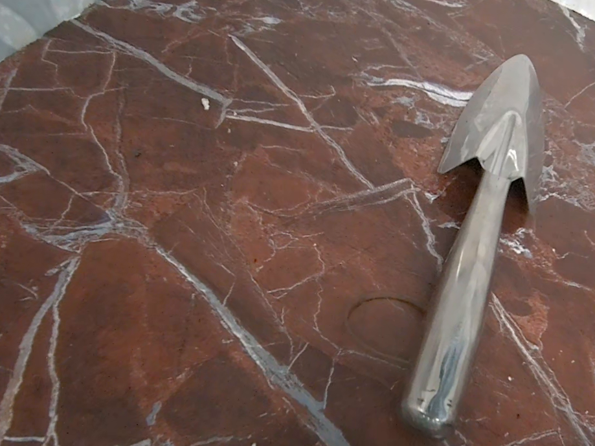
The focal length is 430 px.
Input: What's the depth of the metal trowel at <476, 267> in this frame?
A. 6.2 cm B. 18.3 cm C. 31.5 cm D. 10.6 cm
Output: B.
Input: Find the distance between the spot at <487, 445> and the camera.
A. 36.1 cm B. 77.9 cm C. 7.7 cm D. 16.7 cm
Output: D.
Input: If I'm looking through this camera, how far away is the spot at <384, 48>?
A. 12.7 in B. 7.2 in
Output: A.
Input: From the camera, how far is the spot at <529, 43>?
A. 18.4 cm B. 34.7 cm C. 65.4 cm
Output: B.
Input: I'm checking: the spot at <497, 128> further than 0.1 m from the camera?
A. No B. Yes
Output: B.
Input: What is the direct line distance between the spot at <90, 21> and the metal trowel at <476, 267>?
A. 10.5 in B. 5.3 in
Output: A.
